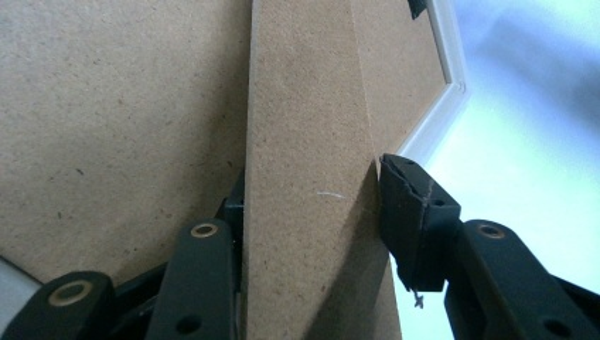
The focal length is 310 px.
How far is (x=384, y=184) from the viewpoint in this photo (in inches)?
3.56

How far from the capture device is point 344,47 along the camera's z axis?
10.5 cm

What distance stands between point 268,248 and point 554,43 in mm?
353

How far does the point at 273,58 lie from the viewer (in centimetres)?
9.3

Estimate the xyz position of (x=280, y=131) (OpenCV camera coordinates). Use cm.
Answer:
(-0.5, -1.1, 8.5)

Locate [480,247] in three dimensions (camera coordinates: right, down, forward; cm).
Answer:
(3.7, 1.6, 6.2)

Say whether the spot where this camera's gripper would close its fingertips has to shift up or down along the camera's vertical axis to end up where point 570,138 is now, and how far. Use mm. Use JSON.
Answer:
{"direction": "up", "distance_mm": 33}

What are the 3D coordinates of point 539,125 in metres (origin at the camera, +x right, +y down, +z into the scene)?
(0.186, -0.035, 0.237)

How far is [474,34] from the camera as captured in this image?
0.868 feet

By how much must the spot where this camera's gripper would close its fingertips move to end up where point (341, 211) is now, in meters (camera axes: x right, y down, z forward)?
(0.002, 0.004, -0.030)

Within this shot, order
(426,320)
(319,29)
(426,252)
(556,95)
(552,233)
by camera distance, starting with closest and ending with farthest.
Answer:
(426,252), (319,29), (426,320), (552,233), (556,95)

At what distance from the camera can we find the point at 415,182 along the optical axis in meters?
0.080

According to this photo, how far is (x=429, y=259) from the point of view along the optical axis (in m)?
0.072

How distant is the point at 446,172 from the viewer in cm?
20.0

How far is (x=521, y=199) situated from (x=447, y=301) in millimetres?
174

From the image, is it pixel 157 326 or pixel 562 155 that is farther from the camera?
pixel 562 155

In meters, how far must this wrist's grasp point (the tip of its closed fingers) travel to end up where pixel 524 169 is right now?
0.180

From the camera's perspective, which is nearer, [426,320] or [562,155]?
[426,320]

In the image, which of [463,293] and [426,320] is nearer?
[463,293]

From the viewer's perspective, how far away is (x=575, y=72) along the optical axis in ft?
0.898

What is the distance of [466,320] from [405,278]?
0.049ft

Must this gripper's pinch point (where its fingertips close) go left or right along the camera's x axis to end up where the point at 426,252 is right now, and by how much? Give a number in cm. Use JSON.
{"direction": "right", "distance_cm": 2.0}

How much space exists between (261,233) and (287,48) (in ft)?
0.190

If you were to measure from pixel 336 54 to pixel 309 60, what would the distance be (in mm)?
11

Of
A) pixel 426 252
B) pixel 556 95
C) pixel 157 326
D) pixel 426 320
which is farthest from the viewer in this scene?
pixel 556 95

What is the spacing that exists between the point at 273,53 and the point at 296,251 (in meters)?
0.059

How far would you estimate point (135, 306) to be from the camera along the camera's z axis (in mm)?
61
